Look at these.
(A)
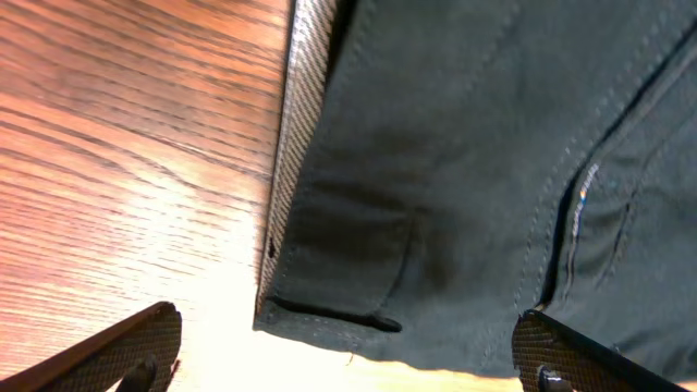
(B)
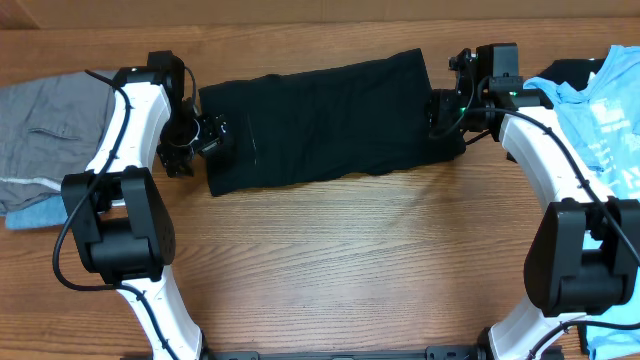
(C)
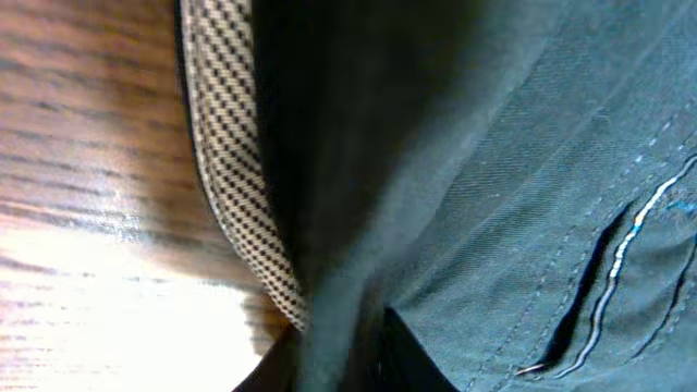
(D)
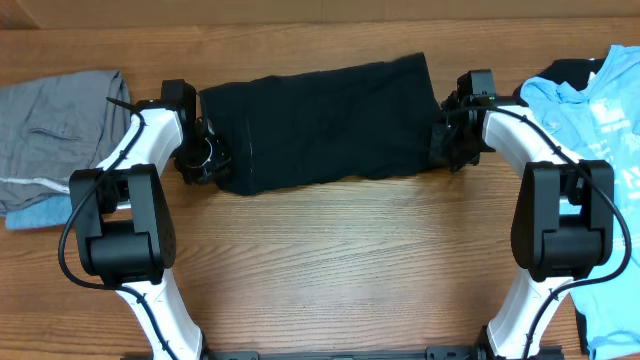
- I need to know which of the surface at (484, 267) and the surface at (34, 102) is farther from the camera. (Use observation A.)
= surface at (484, 267)
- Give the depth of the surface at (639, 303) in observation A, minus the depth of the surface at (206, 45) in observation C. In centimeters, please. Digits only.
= 15.7
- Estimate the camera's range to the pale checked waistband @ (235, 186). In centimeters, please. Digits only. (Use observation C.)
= 7.3
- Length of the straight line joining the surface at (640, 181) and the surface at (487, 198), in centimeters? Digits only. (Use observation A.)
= 7.9
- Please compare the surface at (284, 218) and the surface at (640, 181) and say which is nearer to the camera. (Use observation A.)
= surface at (284, 218)
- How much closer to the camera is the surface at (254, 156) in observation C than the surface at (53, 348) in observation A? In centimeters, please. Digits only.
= 9.2
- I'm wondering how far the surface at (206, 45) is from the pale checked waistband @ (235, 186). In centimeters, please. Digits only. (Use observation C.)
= 2.7
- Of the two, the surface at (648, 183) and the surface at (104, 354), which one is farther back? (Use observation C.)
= surface at (648, 183)
